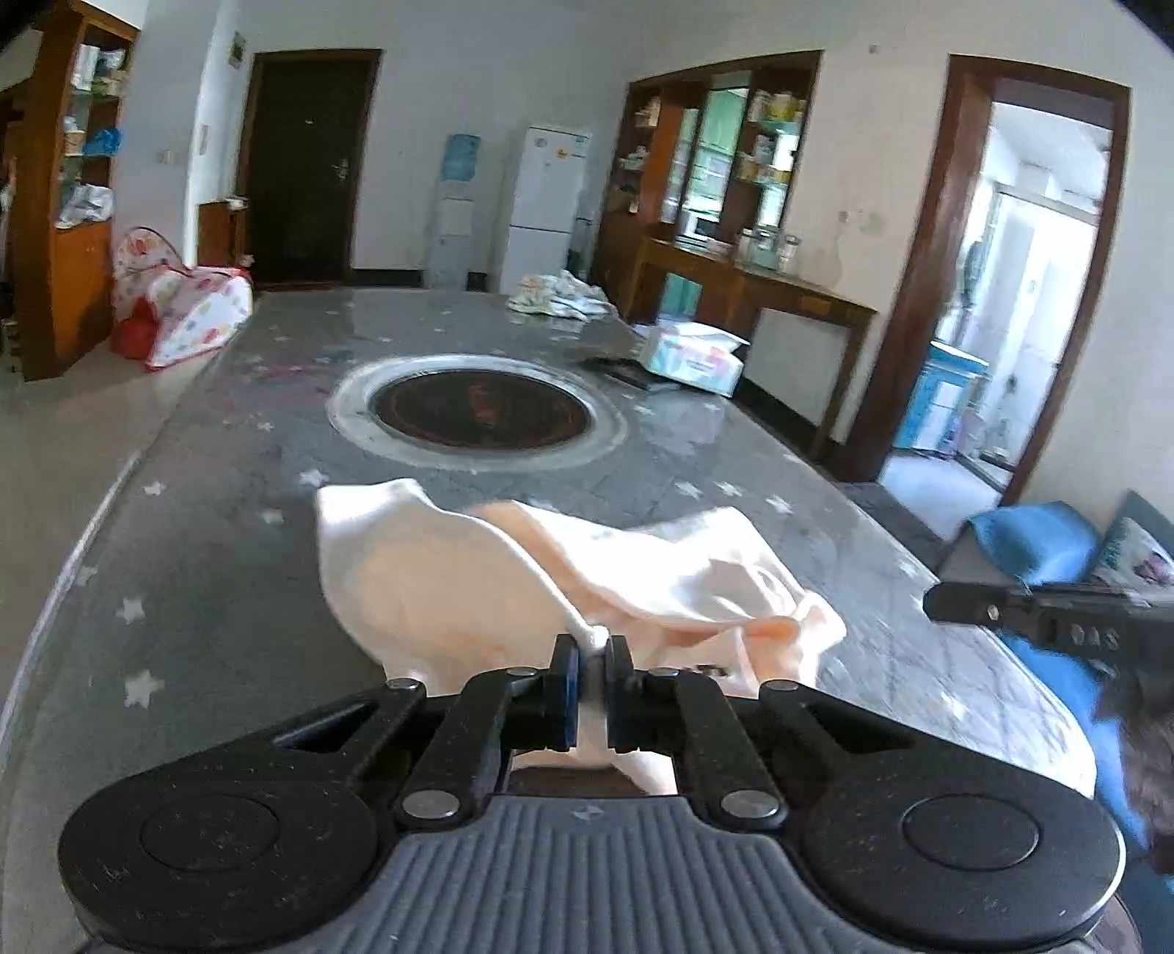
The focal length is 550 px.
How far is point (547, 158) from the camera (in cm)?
340.2
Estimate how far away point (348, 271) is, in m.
3.797
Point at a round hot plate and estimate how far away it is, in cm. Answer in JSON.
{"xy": [478, 408], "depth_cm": 56.1}
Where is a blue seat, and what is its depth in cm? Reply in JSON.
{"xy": [1041, 543], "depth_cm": 88.4}
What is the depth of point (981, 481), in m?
2.896
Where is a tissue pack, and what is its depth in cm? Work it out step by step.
Pixel: (694, 357)
Endpoints: (645, 338), (742, 370)
Apparent size = sqrt((742 - 645)^2 + (370 - 338)^2) = 102 px
Actual size ≈ 14.0 cm
Distance from the camera = focal length * actual size / apparent size = 550 * 14.0 / 102 = 75.5 cm
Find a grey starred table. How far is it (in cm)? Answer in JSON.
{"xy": [219, 557], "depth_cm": 29.4}
